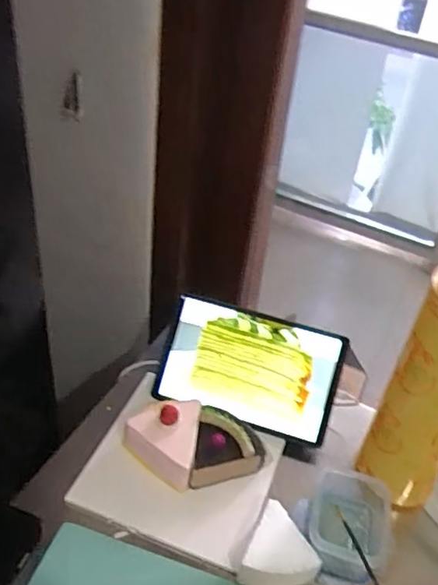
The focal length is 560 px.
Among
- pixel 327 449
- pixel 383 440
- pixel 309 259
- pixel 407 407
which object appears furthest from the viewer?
pixel 309 259

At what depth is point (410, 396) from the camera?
23.36 inches

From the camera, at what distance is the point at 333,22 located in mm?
1727

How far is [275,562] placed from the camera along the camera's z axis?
0.582 meters

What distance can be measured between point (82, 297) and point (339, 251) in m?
1.431

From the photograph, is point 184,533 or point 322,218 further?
point 322,218

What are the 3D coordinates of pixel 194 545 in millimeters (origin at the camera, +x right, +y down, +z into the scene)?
(-27, 278, 630)

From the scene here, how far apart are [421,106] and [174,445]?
163.3 cm

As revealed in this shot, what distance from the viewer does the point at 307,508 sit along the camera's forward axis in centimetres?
64.7

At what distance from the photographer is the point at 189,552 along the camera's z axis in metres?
0.625

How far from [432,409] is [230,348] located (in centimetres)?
27.2

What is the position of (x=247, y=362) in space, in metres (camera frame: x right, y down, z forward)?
(0.039, 0.092, 0.747)

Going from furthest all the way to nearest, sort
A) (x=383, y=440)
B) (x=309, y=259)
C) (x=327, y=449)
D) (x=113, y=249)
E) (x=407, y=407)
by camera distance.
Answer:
1. (x=309, y=259)
2. (x=113, y=249)
3. (x=327, y=449)
4. (x=383, y=440)
5. (x=407, y=407)

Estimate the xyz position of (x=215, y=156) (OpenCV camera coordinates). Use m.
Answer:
(-0.006, -0.266, 1.100)

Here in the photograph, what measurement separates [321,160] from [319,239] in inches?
12.67

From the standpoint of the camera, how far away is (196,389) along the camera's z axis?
0.751m

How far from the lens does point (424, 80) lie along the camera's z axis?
1811mm

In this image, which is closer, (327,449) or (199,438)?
(199,438)

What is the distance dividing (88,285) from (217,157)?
351 mm

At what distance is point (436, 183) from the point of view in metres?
2.045

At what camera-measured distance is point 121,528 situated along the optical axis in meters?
0.635

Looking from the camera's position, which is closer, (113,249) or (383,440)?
(383,440)

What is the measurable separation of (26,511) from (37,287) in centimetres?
33.5
